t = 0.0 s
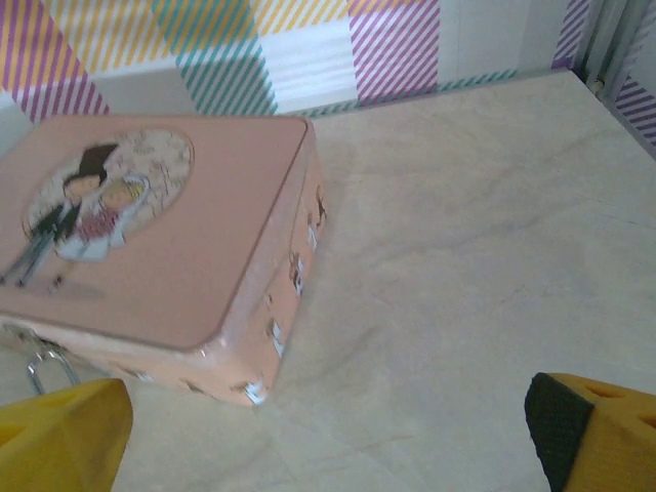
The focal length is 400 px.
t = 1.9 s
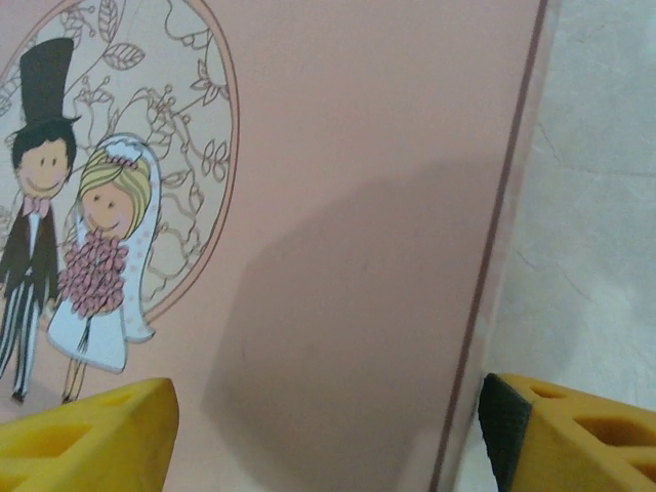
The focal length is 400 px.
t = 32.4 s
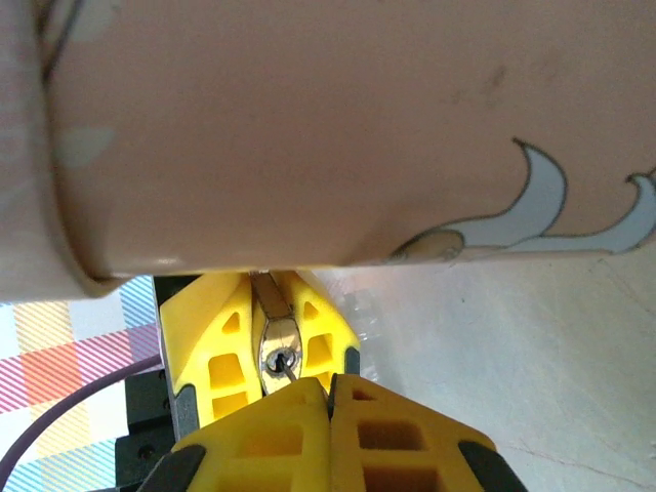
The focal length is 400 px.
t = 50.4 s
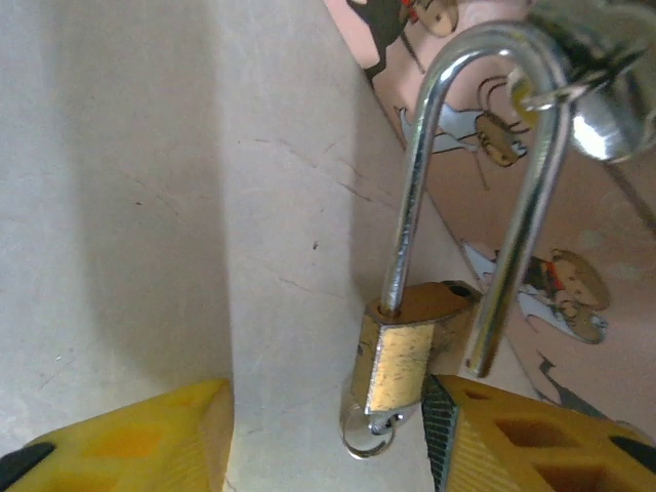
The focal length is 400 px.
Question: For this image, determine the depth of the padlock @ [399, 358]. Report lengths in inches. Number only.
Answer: 3.4

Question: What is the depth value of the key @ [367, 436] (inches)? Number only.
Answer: 4.2

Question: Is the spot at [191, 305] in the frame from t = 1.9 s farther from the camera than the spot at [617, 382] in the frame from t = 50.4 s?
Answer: Yes

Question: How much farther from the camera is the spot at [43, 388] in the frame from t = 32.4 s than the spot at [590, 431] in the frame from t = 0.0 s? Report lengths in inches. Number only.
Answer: 23.7

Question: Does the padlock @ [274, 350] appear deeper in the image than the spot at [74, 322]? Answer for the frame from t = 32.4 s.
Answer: No

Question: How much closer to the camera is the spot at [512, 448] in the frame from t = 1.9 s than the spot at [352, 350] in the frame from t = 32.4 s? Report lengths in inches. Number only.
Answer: 2.5

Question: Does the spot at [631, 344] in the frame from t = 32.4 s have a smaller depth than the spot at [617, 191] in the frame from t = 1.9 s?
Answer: Yes

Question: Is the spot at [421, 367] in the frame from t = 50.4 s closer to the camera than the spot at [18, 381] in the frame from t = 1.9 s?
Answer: Yes

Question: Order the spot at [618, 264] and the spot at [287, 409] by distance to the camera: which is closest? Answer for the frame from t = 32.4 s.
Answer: spot at [287, 409]

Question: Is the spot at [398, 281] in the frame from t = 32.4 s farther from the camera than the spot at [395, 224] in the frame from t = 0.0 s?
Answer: No

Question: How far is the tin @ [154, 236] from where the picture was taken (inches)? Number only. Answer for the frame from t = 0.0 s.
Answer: 9.2

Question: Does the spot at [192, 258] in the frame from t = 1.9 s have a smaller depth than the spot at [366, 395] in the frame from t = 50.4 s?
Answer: No

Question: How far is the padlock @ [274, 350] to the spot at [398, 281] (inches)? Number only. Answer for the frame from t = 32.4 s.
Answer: 6.1

